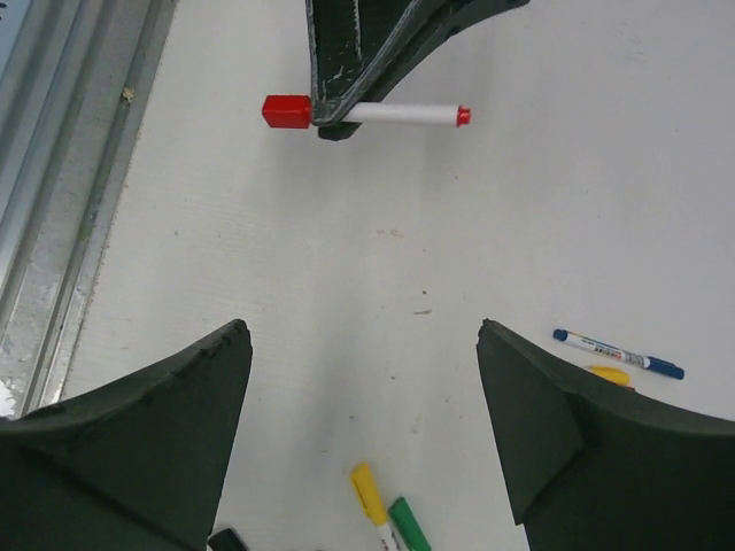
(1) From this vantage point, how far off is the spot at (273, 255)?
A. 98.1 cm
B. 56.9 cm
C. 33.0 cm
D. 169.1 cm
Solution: C
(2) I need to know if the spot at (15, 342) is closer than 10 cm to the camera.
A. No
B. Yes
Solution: A
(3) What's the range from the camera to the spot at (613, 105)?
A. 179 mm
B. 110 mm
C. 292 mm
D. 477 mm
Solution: D
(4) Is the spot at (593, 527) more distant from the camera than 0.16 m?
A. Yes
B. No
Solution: B
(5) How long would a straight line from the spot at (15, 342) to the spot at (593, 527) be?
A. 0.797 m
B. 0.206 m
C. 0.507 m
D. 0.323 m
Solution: D
